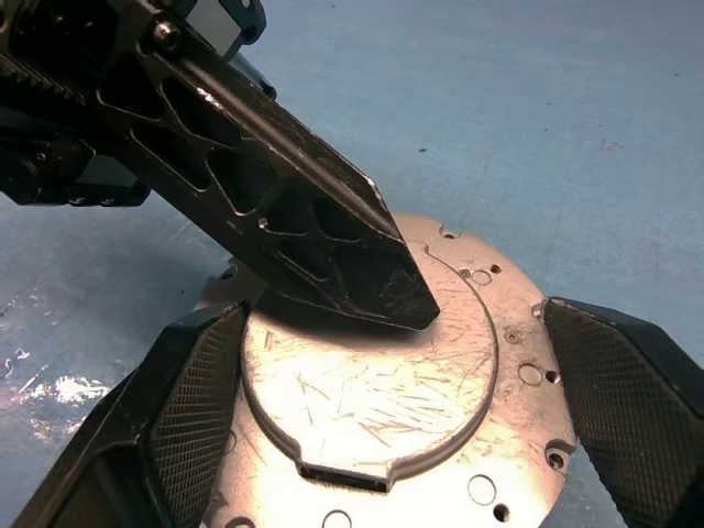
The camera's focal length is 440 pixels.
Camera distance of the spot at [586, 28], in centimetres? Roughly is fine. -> 30
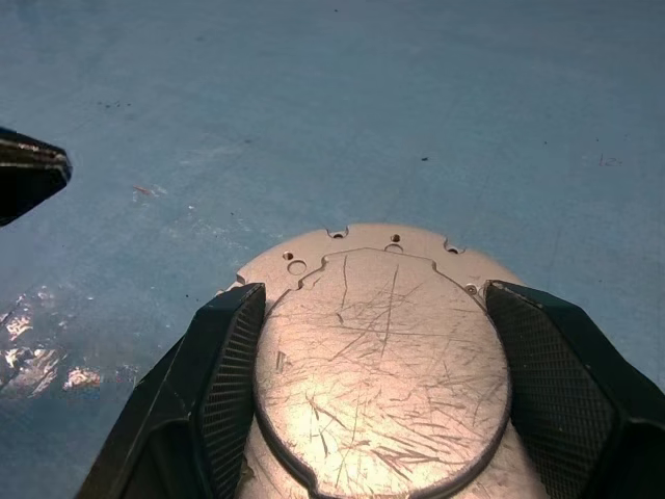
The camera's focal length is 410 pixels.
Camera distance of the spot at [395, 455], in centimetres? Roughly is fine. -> 8
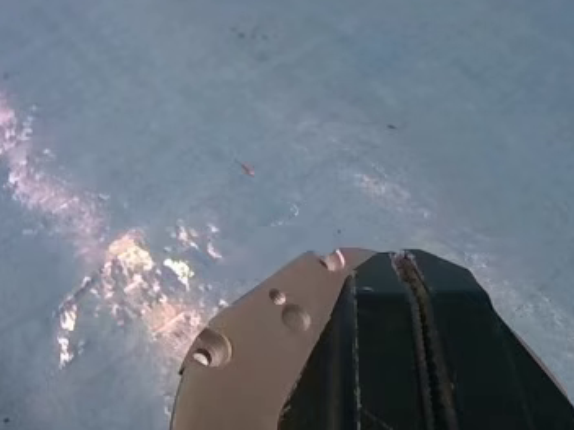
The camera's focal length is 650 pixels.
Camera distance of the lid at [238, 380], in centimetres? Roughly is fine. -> 11
